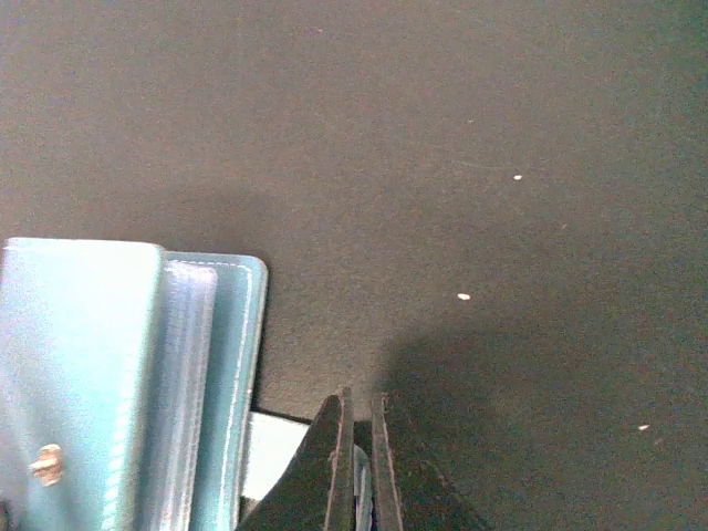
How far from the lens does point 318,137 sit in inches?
4.84

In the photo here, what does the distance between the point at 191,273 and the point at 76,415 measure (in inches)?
1.55

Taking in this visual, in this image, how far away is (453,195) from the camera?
0.362 ft

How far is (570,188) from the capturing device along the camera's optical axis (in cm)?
10.3

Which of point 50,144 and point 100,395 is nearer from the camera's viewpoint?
point 100,395

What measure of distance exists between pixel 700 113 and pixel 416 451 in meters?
0.099

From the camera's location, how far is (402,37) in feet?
0.392

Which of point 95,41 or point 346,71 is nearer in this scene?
point 346,71

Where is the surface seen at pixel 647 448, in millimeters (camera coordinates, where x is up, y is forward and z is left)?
(-39, 92, -64)

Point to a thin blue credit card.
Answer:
(360,477)

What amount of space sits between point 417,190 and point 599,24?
60mm

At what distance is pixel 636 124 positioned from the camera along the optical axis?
0.101m

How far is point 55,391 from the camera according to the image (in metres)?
0.097

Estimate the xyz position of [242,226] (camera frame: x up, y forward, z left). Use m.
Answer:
(0.012, 0.126, 0.031)

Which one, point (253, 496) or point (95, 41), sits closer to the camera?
point (253, 496)

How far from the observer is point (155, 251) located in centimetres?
9.4

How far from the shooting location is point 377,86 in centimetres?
12.0

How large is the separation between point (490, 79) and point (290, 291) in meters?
0.077
